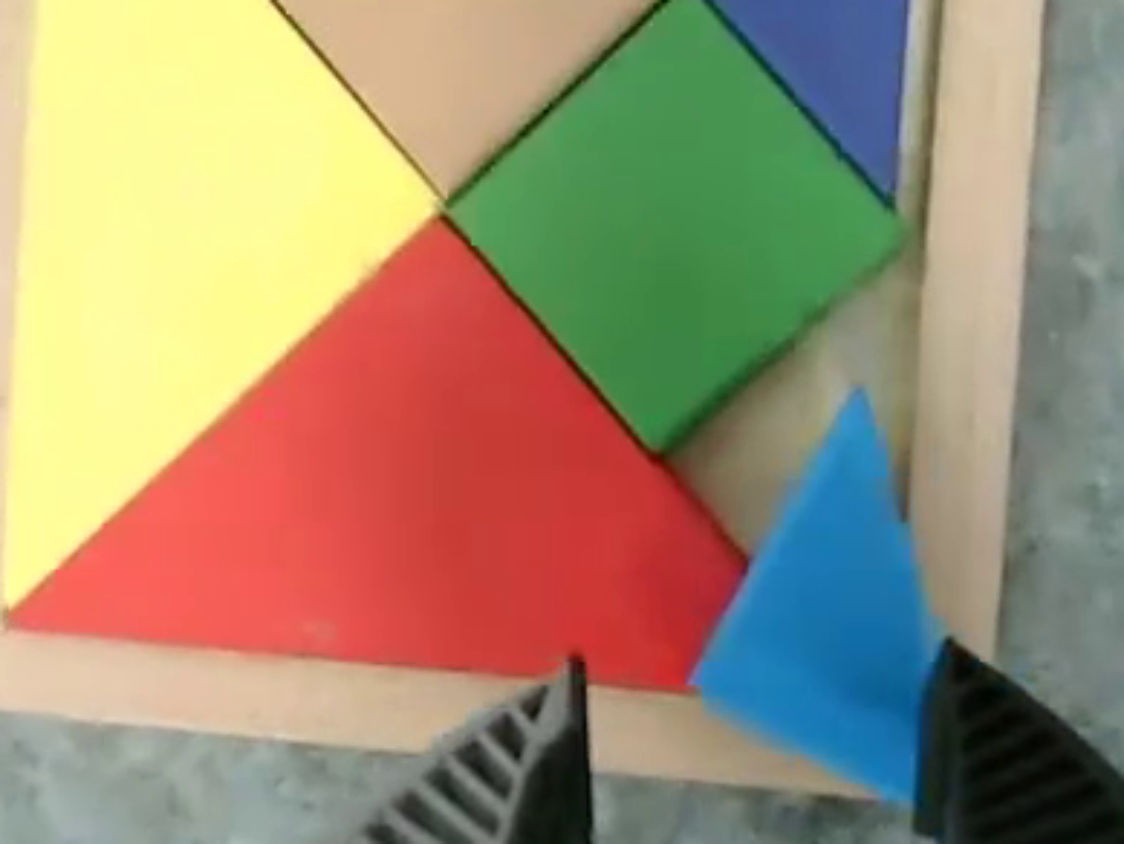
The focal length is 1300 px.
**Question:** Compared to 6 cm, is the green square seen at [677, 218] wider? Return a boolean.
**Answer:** False

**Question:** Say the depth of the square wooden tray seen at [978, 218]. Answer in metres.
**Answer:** The square wooden tray seen at [978, 218] sits about 0.14 m away.

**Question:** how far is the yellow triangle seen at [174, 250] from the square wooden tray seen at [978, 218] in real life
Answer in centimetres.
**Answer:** 10 cm

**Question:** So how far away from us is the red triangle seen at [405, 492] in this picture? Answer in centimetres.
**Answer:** That's 16 cm.

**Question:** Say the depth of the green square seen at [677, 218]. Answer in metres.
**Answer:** Around 0.15 m.

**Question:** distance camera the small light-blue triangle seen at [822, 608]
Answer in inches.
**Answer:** Looks like 6 in.

